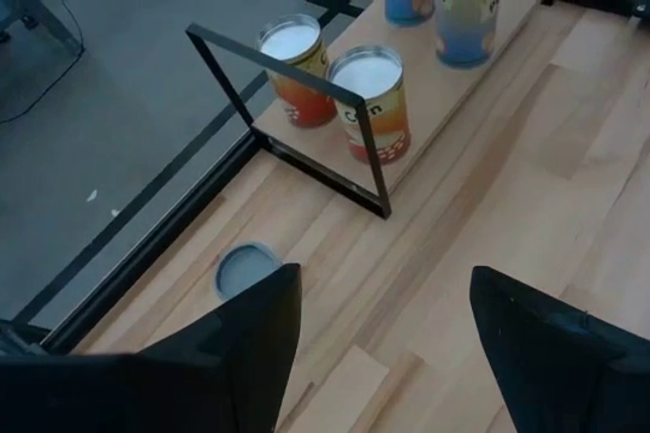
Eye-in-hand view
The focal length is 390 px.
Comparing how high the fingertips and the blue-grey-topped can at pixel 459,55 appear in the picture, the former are lower.
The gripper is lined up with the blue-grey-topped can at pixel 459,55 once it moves 106 mm right and 81 mm up.
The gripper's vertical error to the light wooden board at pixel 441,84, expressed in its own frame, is 49 mm up.
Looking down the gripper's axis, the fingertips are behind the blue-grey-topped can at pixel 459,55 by 399 mm.
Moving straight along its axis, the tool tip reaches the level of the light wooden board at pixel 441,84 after 384 mm.
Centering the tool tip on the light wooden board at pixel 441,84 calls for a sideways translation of 84 mm right.
